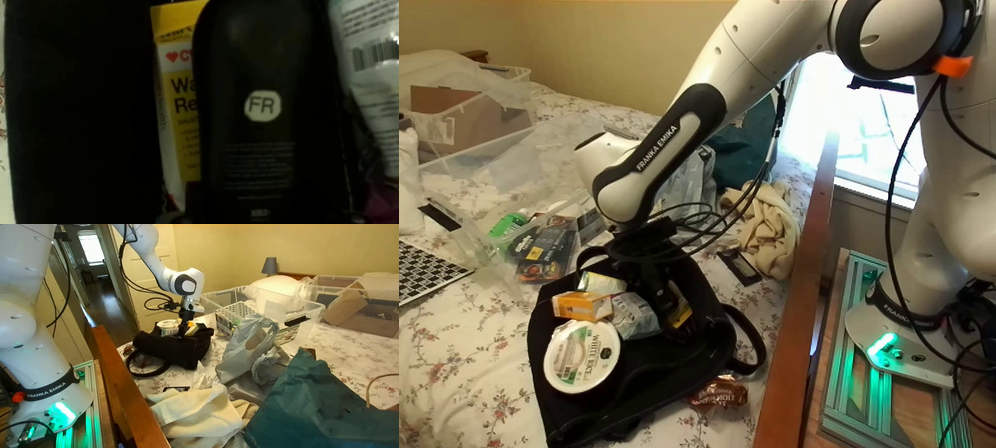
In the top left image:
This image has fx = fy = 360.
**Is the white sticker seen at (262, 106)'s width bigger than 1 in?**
no

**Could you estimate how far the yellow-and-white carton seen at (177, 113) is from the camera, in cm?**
It's 16.2 cm away.

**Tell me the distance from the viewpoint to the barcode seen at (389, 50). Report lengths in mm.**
About 124 mm.

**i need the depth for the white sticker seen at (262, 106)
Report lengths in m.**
I'd estimate 0.134 m.

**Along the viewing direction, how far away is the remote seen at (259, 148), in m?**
About 0.138 m.

